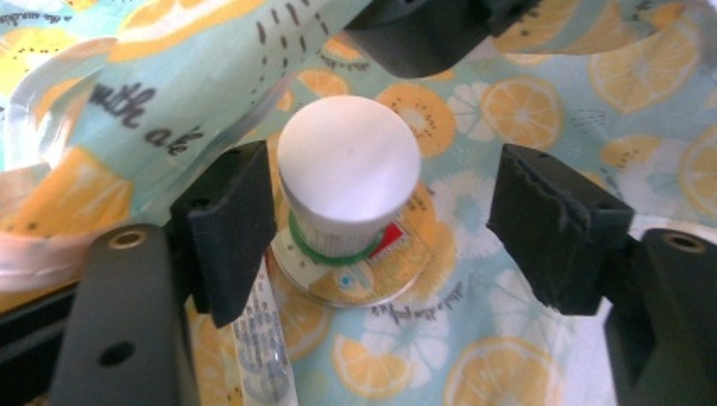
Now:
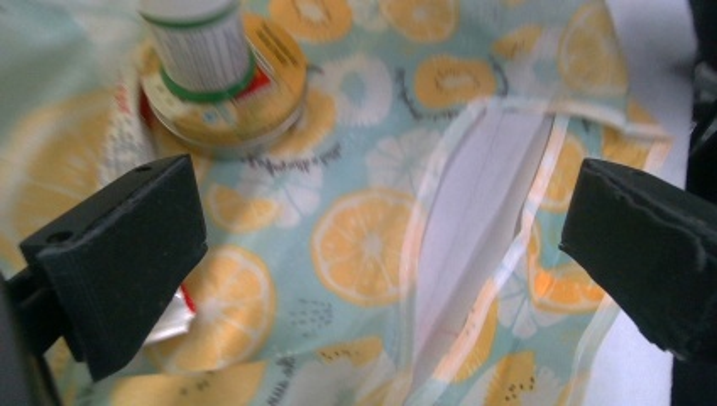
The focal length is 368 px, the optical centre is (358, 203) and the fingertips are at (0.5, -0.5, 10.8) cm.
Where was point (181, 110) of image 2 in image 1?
[316, 275]
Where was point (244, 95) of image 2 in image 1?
[377, 253]
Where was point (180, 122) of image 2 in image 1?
[315, 288]
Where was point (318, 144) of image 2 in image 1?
[442, 286]
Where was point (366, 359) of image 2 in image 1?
out of view
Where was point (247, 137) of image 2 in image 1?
[381, 297]
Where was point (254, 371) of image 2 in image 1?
out of view
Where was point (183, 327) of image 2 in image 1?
out of view
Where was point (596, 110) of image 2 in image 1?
out of view
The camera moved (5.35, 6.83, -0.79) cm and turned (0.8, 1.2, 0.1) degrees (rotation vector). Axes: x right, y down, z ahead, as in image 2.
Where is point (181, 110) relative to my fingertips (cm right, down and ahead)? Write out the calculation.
Same point in image 1: (316, 275)
Lens distortion: small
With the camera's turn undone = (316, 275) rotated by (-0.8, -1.2, -0.1) degrees = (308, 281)
Disparity in y = 281 − 110 = 171 px
Pixels from centre = 281 − 203 = 78 px
Depth = (focal length × move down − pixels from centre × move ahead) ÷ disparity = (368 × 6.83 − 78 × (-0.79)) ÷ 171 = (2513.44 − (-61.62)) ÷ 171 = 2575.06 ÷ 171 = 15.1 cm
Right of the camera = (x − centre x) × depth ÷ focal length = (181 − 358) × 15.1 ÷ 368 = -7.3 cm
Down from the camera = (y − centre y) × depth ÷ focal length = (110 − 203) × 15.1 ÷ 368 = -3.8 cm
Offset = (right, down, depth) − fingertips = (-7.3, -3.8, 15.1) − (0.5, -0.5, 10.8) = (-7.8, -3.3, 4.3) cm
Would closing now pinch that exact spot? no
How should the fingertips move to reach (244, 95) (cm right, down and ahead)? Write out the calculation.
Same point in image 1: (377, 253)
Lens distortion: small
With the camera's turn undone = (377, 253) rotated by (-0.8, -1.2, -0.1) degrees = (369, 258)
Disparity in y = 258 − 95 = 163 px
Pixels from centre = 258 − 203 = 55 px
Depth = (focal length × move down − pixels from centre × move ahead) ÷ disparity = (368 × 6.83 − 55 × (-0.79)) ÷ 163 = (2513.44 − (-43.45)) ÷ 163 = 2556.89 ÷ 163 = 15.7 cm
Right of the camera = (x − centre x) × depth ÷ focal length = (244 − 358) × 15.7 ÷ 368 = -4.9 cm
Down from the camera = (y − centre y) × depth ÷ focal length = (95 − 203) × 15.7 ÷ 368 = -4.6 cm
Offset = (right, down, depth) − fingertips = (-4.9, -4.6, 15.7) − (0.5, -0.5, 10.8) = (-5.4, -4.1, 4.9) cm
Would closing now pinch that exact spot? no
